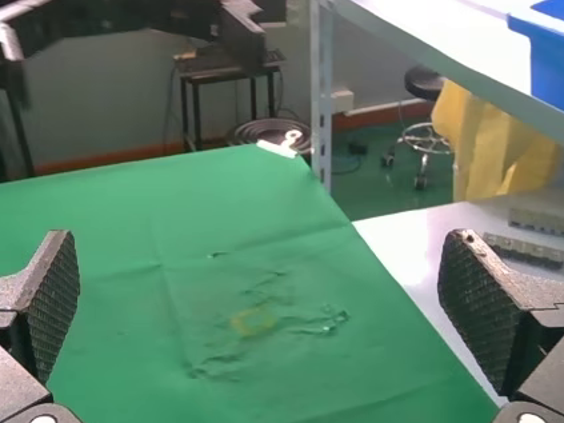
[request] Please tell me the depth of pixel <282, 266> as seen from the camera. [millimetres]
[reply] Around 579 millimetres
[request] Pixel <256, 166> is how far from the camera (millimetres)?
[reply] Around 739 millimetres
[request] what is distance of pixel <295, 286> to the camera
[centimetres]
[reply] Around 55.7 centimetres
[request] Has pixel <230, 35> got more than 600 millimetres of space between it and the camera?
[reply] Nope
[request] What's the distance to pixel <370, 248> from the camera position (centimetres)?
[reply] Around 59.9 centimetres
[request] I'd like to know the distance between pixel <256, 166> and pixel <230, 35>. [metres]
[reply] Around 0.479 metres
